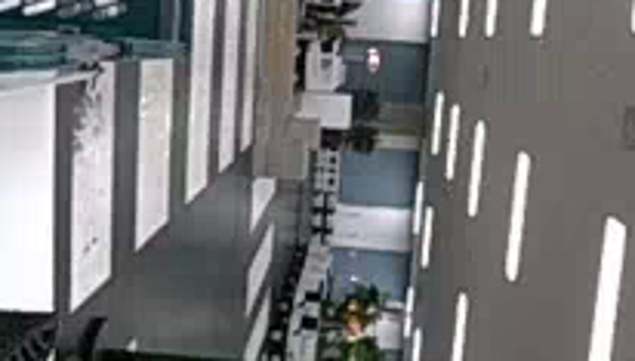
Tell me the distance between the point at (380,47) and the point at (430,331).
(1) 10.06 m
(2) 21.97 m
(3) 4.60 m
3

Tell me the distance between the point at (377,41) and the point at (396,4).
(1) 1.59 m
(2) 2.41 m
(3) 0.69 m
(4) 1.04 m
3

Tell me the distance between the point at (35,211) and the point at (319,44).
(1) 3.52 m
(2) 5.55 m
(3) 8.77 m
3

Which of the two, the point at (380,47) or the point at (319,44), is further from the camera?
(1) the point at (380,47)
(2) the point at (319,44)
1

Give the depth of the point at (35,211) relative to the camera.
(1) 1.11 m
(2) 0.61 m
(3) 2.03 m
2

State how much farther from the camera the point at (396,4) is than the point at (556,165).
(1) 11.49 m
(2) 5.44 m
2

6 m — is the point at (430,331) closer than that to the camera?
(1) Yes
(2) No
2

Tell me how far into the scene the point at (377,41) sits, measured from the camera.
(1) 11.08 m
(2) 3.50 m
(3) 6.23 m
1

